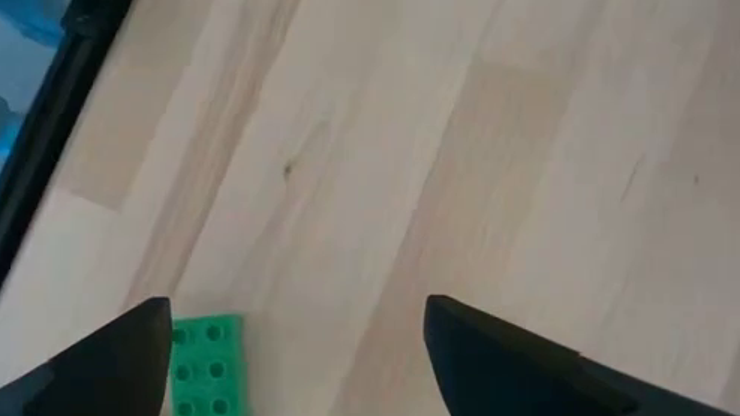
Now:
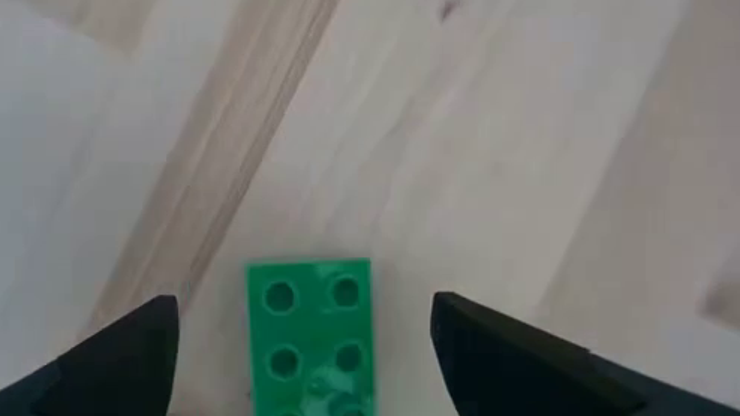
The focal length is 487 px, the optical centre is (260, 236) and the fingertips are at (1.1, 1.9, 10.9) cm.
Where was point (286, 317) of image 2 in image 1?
[182, 347]
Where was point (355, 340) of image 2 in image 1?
[220, 360]
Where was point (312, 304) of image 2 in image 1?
[195, 340]
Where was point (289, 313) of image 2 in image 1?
[183, 345]
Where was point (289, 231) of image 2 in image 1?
[202, 299]
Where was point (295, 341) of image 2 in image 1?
[188, 361]
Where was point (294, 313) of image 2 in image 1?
[185, 345]
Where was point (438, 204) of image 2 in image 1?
[288, 280]
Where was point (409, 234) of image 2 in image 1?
[273, 298]
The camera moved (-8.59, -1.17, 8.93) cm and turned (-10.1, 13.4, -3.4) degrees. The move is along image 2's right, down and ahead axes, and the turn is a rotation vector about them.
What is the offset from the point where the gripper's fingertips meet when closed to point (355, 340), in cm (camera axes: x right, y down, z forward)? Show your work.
In image 1: (220, 360)
Lens distortion: small
With the camera's turn undone = (220, 360) rotated by (10.1, -13.4, 3.4) degrees = (99, 269)
Disparity in x = 99 - 355 = -256 px
Pixels from centre = 99 - 260 = -161 px
Depth = (focal length * move right - pixels from centre * move ahead) / disparity = (487 * (-8.59) - (-161) * 8.93) / (-256) = (-4183.33 - (-1437.73)) / (-256) = -2745.6 / (-256) = 10.7 cm
Right of the camera = (x - centre x) * depth / focal length = (355 - 260) * 10.7 / 487 = 2.1 cm
Down from the camera = (y - centre y) * depth / focal length = (340 - 236) * 10.7 / 487 = 2.3 cm
From the fingertips = (right, down, depth) - fingertips = (2.1, 2.3, 10.7) - (1.1, 1.9, 10.9) = (1.0, 0.4, -0.2) cm
Is that point where the fingertips would close? yes
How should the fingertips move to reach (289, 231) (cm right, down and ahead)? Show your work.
In image 1: (202, 299)
Lens distortion: small
With the camera's turn undone = (202, 299) rotated by (10.1, -13.4, 3.4) degrees = (80, 206)
Disparity in x = 80 - 289 = -209 px
Pixels from centre = 80 - 260 = -180 px
Depth = (focal length * move right - pixels from centre * move ahead) / disparity = (487 * (-8.59) - (-180) * 8.93) / (-209) = (-4183.33 - (-1607.4)) / (-209) = -2575.93 / (-209) = 12.3 cm
Right of the camera = (x - centre x) * depth / focal length = (289 - 260) * 12.3 / 487 = 0.7 cm
Down from the camera = (y - centre y) * depth / focal length = (231 - 236) * 12.3 / 487 = -0.1 cm
From the fingertips = (right, down, depth) - fingertips = (0.7, -0.1, 12.3) - (1.1, 1.9, 10.9) = (-0.4, -2.0, 1.4) cm
Is that point where the fingertips would close? no
